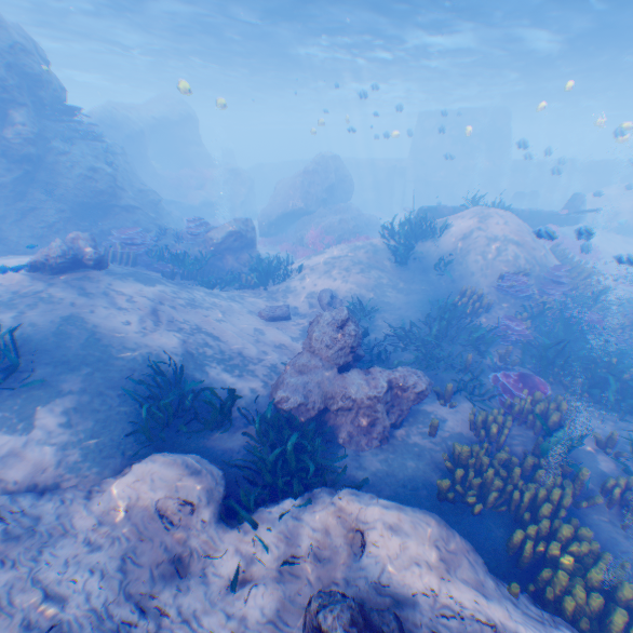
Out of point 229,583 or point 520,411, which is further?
point 520,411

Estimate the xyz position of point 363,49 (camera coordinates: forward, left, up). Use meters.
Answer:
(24.87, -3.35, 18.89)

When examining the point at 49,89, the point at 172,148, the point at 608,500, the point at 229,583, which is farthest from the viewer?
the point at 172,148

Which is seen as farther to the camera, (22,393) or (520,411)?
(520,411)

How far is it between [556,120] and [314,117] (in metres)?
38.7

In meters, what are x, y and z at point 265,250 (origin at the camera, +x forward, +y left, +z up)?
(22.57, 3.31, 4.28)

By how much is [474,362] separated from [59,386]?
10367 millimetres

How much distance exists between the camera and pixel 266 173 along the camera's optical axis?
140 feet

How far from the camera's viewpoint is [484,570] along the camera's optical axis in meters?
4.30

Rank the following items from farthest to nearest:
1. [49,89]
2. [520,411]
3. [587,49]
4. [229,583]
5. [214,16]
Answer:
[587,49], [214,16], [49,89], [520,411], [229,583]

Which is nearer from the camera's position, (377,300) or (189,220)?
(377,300)

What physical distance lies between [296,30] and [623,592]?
92.7 feet

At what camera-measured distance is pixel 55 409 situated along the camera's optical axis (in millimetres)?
6244

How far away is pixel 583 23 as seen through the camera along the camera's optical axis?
18852mm

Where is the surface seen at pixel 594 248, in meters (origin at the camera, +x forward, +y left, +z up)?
(19.70, -15.96, 3.85)

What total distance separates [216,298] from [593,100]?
1907 inches

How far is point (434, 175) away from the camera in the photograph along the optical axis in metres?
36.5

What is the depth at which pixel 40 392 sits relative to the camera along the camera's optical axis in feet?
21.0

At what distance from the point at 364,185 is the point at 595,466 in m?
36.6

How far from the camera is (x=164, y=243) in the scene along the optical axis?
14.9 metres

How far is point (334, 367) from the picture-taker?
300 inches

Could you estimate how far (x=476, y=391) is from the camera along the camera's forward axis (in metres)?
8.74

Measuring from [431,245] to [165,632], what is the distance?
14278mm
